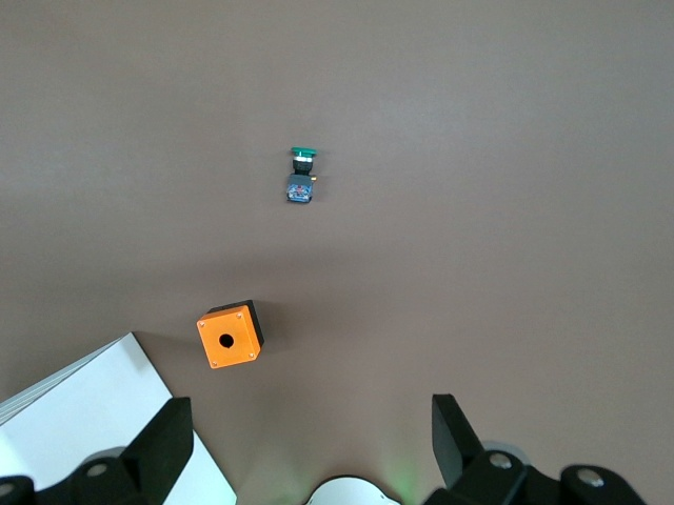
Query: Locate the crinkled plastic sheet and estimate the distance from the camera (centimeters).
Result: I can't spot any crinkled plastic sheet.
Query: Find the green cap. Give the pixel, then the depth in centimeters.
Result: [302, 174], 60.2 cm
